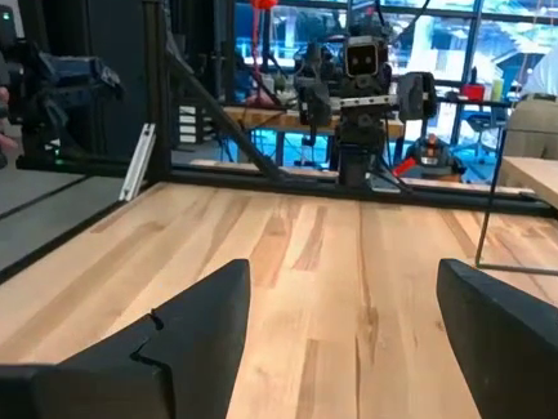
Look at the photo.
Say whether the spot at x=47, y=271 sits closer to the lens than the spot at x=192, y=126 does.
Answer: yep
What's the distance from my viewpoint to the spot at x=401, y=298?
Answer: approx. 0.445 m
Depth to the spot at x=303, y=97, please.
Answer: approx. 0.574 m
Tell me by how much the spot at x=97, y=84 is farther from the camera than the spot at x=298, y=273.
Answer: approx. 0.462 m
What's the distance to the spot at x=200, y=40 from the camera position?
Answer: approx. 2.204 m
